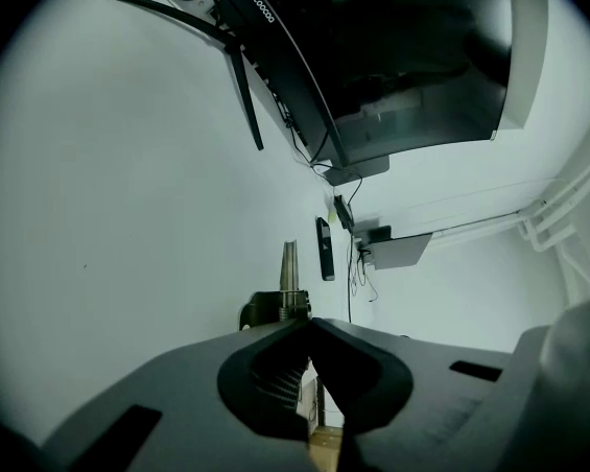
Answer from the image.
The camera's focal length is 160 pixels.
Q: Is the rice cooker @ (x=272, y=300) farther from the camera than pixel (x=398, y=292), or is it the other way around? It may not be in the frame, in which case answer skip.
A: skip
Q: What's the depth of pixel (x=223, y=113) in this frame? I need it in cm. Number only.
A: 17.3
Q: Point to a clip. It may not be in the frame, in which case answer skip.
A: (x=289, y=276)
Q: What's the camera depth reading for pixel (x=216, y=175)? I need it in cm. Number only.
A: 15.5
